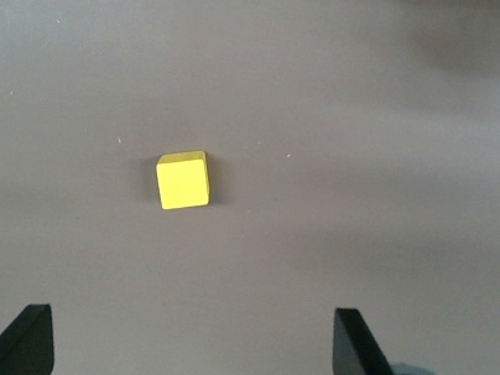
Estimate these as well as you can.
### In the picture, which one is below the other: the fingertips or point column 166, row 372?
point column 166, row 372

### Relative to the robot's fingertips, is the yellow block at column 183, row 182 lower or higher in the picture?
higher

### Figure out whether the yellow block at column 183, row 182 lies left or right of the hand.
left

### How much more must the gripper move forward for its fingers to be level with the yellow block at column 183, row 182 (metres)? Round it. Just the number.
0.34

